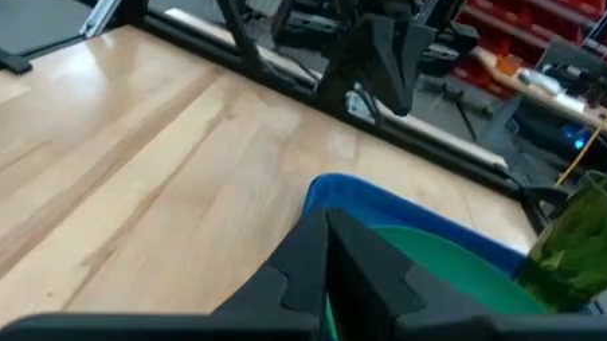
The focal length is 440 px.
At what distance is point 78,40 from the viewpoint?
0.554 metres

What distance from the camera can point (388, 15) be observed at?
0.336m

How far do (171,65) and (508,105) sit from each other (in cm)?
240.0

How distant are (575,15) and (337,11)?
383.8 cm

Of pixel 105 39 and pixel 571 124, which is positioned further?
pixel 571 124

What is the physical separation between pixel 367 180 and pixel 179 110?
9.42 inches

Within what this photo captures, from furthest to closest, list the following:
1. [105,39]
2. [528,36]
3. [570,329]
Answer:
1. [528,36]
2. [105,39]
3. [570,329]

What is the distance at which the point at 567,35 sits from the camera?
347.9cm

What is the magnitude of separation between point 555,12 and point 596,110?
1.445 meters

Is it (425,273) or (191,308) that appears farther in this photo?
(191,308)

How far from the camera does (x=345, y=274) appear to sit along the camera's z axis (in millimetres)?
84

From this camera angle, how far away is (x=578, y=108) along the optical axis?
2.225 m

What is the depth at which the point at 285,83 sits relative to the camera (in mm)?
682

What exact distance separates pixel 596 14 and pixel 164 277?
4047 mm

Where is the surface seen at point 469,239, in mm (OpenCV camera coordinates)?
(192, 80, 521)

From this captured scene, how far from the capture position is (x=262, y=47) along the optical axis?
73.9 cm

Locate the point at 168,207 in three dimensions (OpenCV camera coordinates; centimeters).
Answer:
(-11.9, 3.2, 37.7)

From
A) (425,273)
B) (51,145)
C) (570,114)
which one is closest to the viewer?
(425,273)

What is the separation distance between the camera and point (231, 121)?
55.0 centimetres

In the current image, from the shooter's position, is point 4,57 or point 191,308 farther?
point 4,57

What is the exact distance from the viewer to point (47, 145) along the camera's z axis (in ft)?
1.226

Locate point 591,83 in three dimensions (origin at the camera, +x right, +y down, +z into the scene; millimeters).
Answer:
(1535, -465, 2371)

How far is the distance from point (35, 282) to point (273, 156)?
298mm
